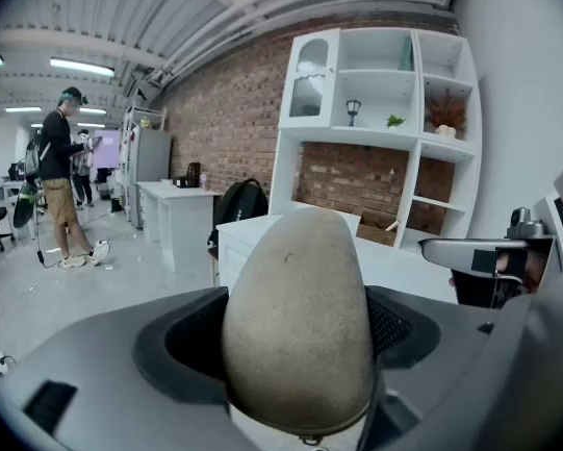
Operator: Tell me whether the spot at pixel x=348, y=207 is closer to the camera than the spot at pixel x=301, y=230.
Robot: no
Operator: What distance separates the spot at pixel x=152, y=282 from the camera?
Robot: 1.22 m
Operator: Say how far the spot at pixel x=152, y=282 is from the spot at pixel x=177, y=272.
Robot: 0.26 m
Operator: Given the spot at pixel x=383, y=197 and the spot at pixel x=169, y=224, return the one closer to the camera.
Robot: the spot at pixel x=383, y=197
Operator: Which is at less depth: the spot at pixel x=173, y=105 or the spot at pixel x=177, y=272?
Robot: the spot at pixel x=177, y=272
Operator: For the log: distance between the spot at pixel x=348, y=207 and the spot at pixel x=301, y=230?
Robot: 0.98 m
